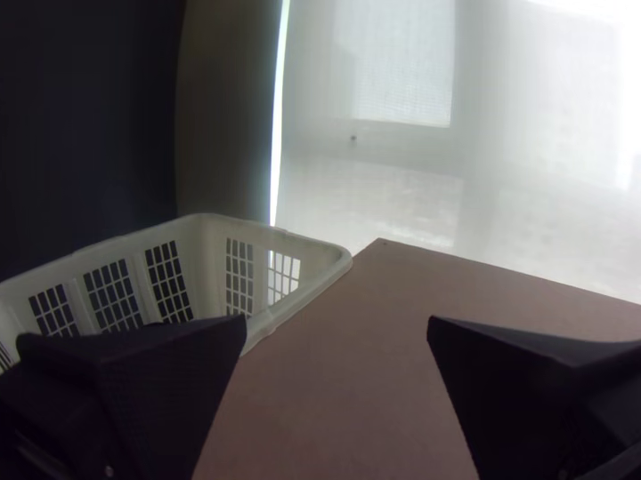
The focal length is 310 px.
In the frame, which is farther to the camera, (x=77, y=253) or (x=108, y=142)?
(x=108, y=142)

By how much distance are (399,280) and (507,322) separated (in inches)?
6.52

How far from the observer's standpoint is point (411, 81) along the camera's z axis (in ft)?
1.978

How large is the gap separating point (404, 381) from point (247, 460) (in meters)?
0.149

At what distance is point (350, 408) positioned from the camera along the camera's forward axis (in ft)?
0.712

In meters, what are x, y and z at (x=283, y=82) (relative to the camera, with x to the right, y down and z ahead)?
(-0.106, -0.438, 0.770)

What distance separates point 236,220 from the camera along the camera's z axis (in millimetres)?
626

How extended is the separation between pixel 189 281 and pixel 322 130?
0.490 m

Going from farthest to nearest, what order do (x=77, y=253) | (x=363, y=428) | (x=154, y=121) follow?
(x=154, y=121) > (x=77, y=253) > (x=363, y=428)

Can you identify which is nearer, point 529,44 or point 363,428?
point 363,428

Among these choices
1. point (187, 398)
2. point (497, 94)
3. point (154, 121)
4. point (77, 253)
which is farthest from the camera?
point (154, 121)

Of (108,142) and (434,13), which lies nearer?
(434,13)

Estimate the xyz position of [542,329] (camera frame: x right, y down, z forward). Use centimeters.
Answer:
(27.7, 11.2, 30.0)

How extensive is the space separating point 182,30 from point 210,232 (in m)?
0.922

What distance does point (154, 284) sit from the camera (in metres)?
0.584

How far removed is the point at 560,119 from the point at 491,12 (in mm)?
285

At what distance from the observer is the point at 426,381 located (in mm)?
241

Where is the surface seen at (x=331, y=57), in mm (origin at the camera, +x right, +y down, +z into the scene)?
(23, -465, 682)

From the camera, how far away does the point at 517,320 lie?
1.068 feet

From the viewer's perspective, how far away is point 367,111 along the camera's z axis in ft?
2.208

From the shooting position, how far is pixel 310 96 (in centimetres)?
73.8

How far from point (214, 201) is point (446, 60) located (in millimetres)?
839

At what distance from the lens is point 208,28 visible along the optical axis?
0.867 meters
